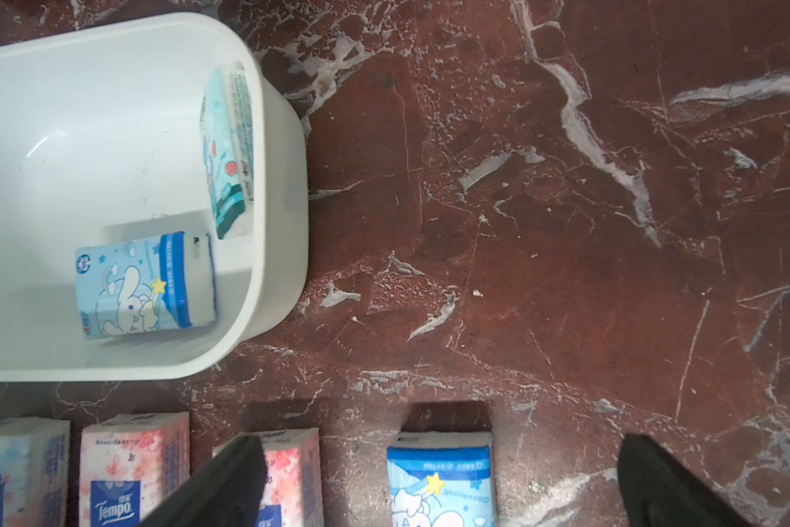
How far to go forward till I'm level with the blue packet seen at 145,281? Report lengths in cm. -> 11.8
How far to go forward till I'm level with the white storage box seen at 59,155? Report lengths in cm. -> 19.9
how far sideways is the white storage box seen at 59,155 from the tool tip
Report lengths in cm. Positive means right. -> -27.3
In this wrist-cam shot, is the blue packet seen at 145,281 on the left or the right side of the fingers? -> left
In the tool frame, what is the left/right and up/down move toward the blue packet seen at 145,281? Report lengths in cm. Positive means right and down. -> (-16.9, 2.8)
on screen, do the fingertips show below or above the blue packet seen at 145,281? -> below
